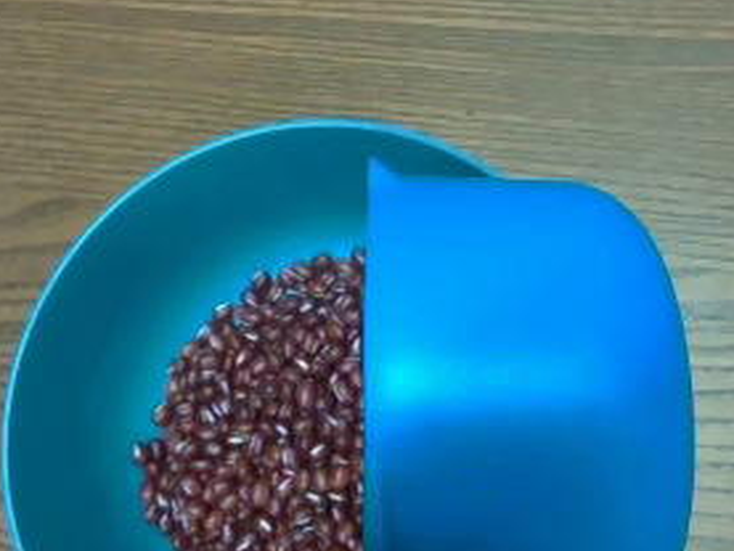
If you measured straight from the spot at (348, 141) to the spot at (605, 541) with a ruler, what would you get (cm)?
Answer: 16.6 cm.
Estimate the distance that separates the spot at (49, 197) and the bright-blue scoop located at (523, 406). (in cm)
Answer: 31.3 cm.
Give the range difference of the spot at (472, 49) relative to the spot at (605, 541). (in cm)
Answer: 26.0 cm.
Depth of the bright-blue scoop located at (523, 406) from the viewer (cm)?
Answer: 9.6 cm.
